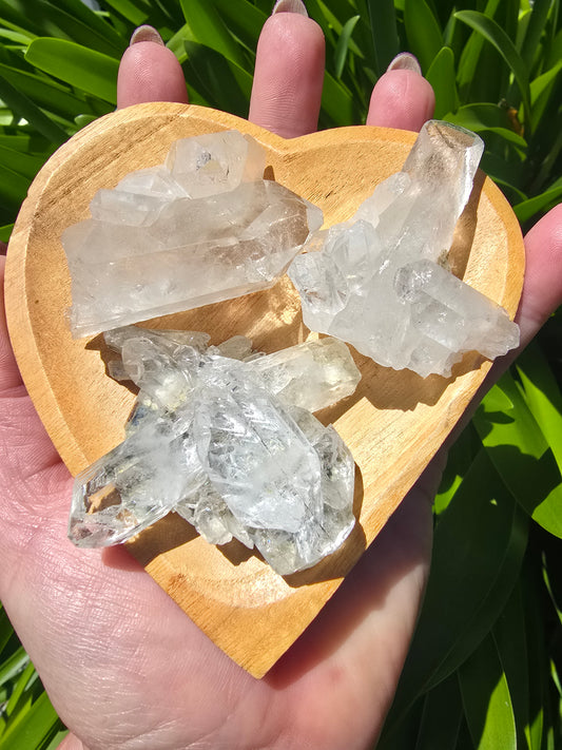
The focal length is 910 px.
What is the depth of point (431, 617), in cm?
24.0
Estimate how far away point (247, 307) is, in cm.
22.6
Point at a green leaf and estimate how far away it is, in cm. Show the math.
Position in the image: (464, 580)
Edge pixels: (394, 724), (500, 481)
Apparent size = √((500 − 394)² + (724 − 481)²) = 265 px
Real size ≈ 7.0 cm
Depth = focal length × real size ÷ apparent size = 910 × 7.0 ÷ 265 = 24.0 cm
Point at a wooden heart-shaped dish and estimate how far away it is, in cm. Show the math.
Position in the image: (272, 323)
Edge pixels: (150, 108), (331, 593)
Apparent size = √((331 − 150)² + (593 − 108)²) = 518 px
Real size ≈ 12.3 cm
Depth = focal length × real size ÷ apparent size = 910 × 12.3 ÷ 518 = 21.6 cm
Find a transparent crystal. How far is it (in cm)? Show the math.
Position in the image: (225, 448)
Edge pixels: (81, 474), (349, 453)
Apparent size = √((349 − 81)² + (474 − 453)²) = 269 px
Real size ≈ 6.0 cm
Depth = focal length × real size ÷ apparent size = 910 × 6.0 ÷ 269 = 20.3 cm
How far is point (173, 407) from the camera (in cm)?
20.7
